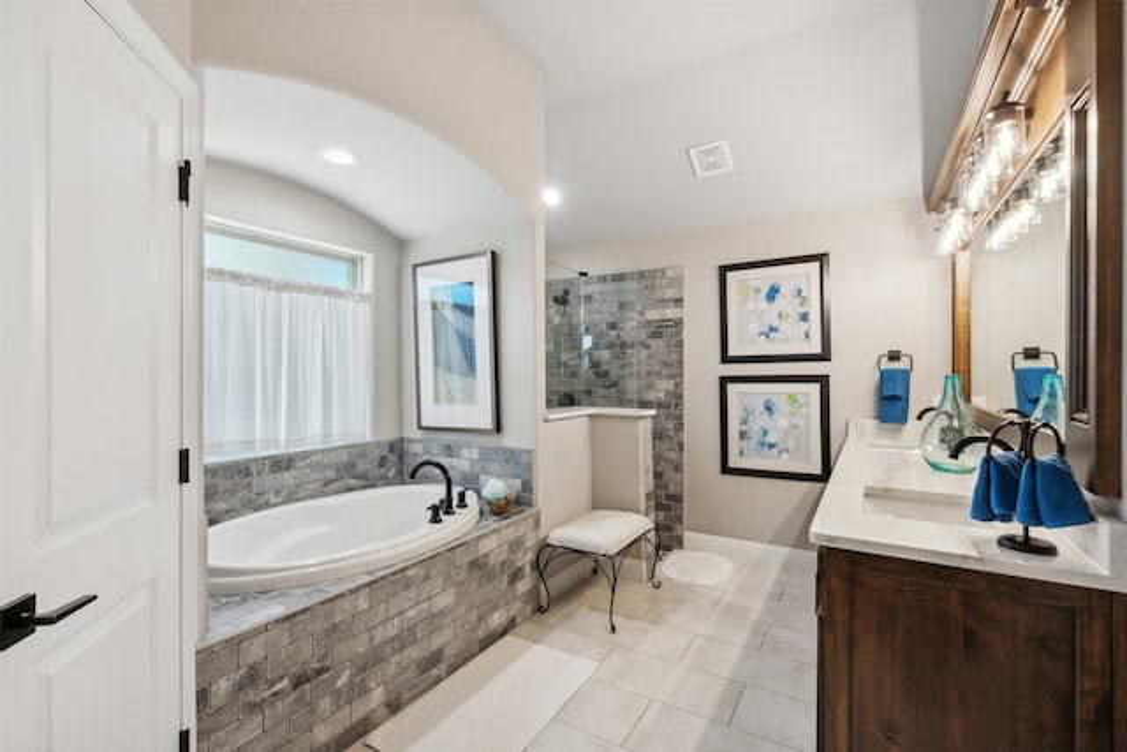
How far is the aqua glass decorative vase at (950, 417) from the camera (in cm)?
190.2
